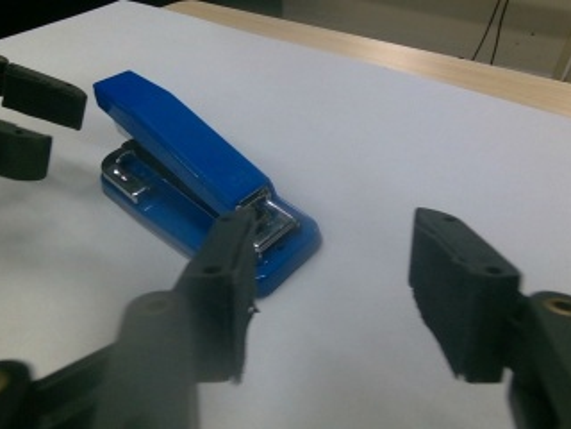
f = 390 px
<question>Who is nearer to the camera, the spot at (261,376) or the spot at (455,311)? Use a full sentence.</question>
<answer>In the depth comparison of the spot at (261,376) and the spot at (455,311), the closer one is the spot at (455,311).</answer>
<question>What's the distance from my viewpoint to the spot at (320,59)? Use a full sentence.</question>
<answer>In camera coordinates, the spot at (320,59) has a depth of 13 in.</answer>
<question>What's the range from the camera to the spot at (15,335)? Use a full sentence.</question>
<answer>The scene depth at the spot at (15,335) is 6 in.</answer>
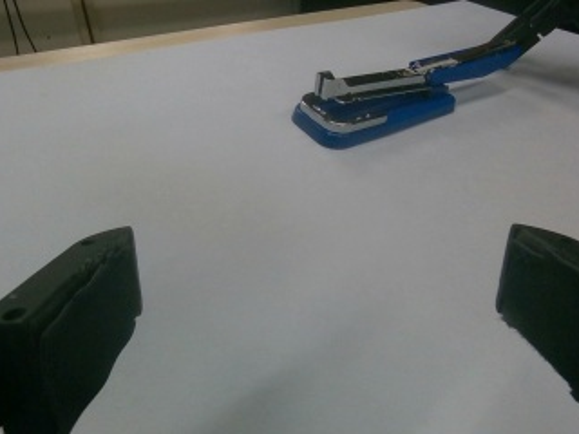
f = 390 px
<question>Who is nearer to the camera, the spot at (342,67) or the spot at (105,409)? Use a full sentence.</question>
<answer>In the depth comparison of the spot at (342,67) and the spot at (105,409), the closer one is the spot at (105,409).</answer>
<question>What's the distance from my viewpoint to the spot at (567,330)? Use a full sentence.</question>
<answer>In camera coordinates, the spot at (567,330) has a depth of 3 in.</answer>
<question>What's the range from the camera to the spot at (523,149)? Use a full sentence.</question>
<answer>The scene depth at the spot at (523,149) is 11 in.</answer>
